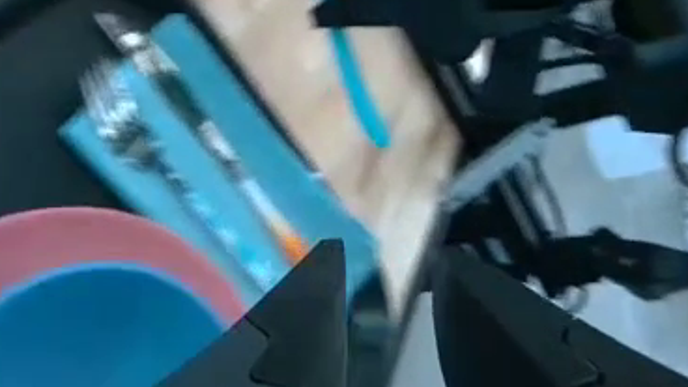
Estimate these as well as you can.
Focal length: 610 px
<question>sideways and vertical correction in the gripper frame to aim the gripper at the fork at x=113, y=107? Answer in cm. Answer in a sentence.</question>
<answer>The in-plane displacement from the gripper axis to the fork at x=113, y=107 amounts to 13.6 cm to the left and 3.1 cm down.</answer>
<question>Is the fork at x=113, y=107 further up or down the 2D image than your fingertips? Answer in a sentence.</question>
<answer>The fork at x=113, y=107 is further up in the 2D image.</answer>
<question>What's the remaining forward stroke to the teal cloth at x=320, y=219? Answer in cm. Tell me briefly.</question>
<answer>31.9 cm along the approach axis.</answer>
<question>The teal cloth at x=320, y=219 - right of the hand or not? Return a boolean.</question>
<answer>false</answer>
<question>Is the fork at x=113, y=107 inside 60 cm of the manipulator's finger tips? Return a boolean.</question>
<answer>true</answer>
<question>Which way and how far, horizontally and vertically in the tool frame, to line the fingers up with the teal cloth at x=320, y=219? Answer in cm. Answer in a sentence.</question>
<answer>You'd move 2.3 cm to the left and 14.0 cm down.</answer>
